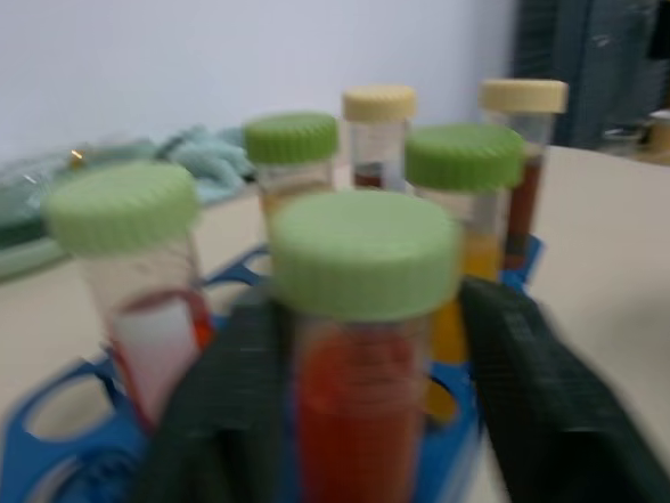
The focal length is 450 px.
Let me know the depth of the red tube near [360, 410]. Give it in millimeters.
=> Looks like 96 mm.
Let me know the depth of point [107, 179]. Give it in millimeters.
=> Looks like 111 mm.
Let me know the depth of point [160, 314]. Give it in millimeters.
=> Looks like 115 mm.
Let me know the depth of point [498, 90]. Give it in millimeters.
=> Looks like 183 mm.
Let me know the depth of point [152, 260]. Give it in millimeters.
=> Looks like 108 mm.
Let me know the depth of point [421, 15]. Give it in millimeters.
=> Looks like 806 mm.
